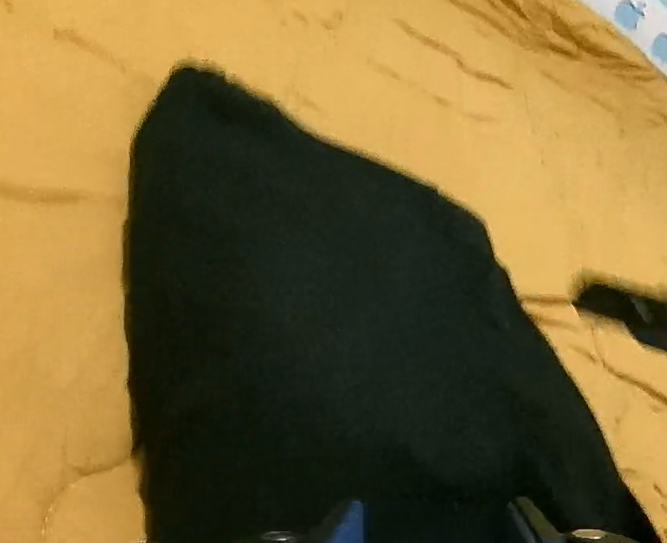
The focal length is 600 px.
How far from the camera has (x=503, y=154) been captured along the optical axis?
57.8cm

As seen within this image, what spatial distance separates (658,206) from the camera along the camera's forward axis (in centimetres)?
81.5

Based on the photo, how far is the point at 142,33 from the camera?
371 millimetres

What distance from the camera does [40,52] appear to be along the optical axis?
0.298m

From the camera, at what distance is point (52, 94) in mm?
277

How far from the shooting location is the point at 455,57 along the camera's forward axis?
2.506ft

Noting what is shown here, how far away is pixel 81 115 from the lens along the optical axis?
0.907ft

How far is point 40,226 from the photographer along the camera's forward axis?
21.4cm

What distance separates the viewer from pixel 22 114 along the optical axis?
25.4 cm
